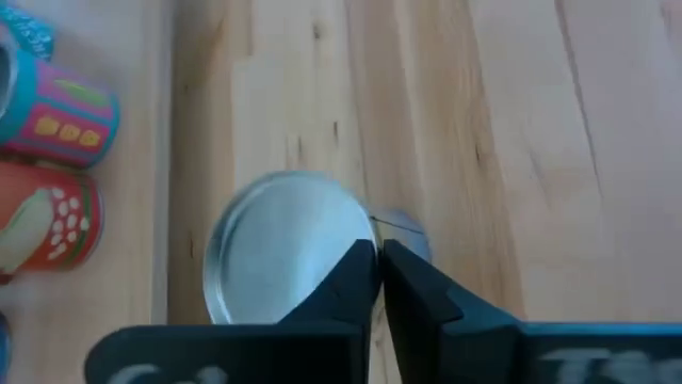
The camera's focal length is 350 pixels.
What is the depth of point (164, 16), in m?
0.239
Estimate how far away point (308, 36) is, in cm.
24.1
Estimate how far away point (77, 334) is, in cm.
21.8
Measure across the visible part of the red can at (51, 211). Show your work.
Real span ≈ 6.2 cm
Endpoints: (51, 170), (51, 270)
Span in the image = 270 - 170 = 100 px
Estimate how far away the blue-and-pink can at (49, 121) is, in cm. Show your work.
Real span ≈ 5.5 cm
Endpoints: (41, 158), (62, 70)
Span in the image = √((62 - 41)² + (158 - 70)²) = 90 px
Distance from the camera = focal length × real span / span in the image = 350 × 5.5 / 90 = 21.4 cm
